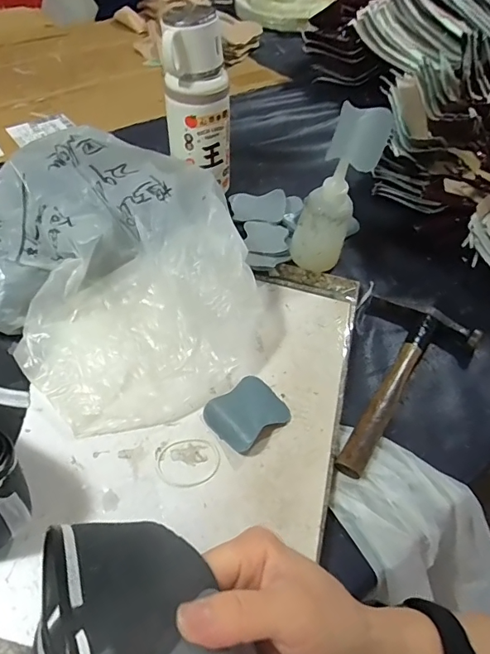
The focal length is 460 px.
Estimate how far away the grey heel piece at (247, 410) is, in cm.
44.1
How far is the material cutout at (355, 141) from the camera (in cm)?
47.4
